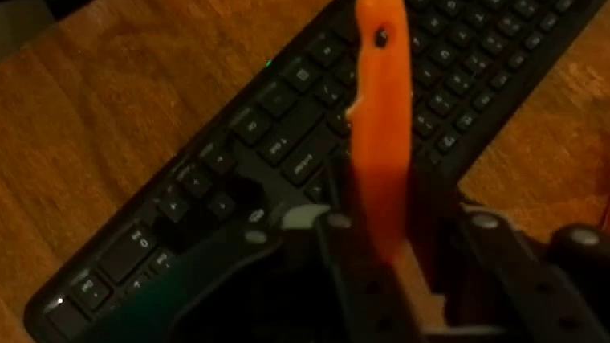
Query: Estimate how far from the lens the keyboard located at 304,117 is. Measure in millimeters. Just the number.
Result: 366
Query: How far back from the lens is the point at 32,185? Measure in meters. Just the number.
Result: 0.352
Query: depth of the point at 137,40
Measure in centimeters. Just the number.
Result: 38.5
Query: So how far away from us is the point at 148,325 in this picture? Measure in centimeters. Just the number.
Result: 9.4
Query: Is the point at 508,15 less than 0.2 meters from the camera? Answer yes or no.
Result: No
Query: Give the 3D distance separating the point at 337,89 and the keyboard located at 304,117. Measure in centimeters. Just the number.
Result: 2.9
